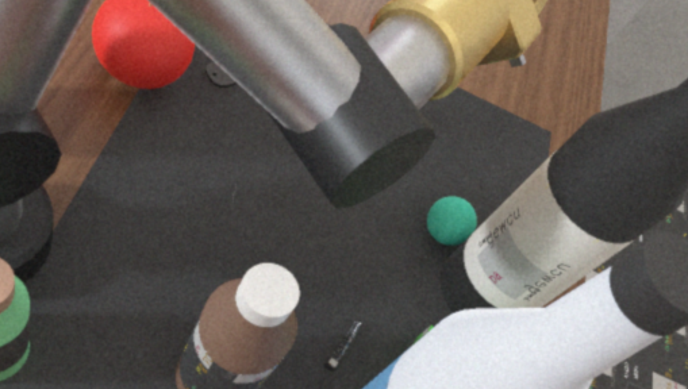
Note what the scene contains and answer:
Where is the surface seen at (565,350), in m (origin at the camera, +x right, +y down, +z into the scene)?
(0.080, 0.056, 0.256)

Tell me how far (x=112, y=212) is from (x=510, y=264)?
27.8 cm

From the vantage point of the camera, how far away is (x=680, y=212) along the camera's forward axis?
2051mm

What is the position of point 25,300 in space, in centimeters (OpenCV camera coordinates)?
(-16.9, 5.7, 38.3)

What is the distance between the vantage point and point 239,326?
37.0 cm

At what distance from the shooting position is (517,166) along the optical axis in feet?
2.22

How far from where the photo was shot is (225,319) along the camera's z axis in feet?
1.23

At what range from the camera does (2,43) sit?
31.2 cm

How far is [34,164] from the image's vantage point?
36.7 cm

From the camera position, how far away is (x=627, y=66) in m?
1.91

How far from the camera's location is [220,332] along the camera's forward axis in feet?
1.23

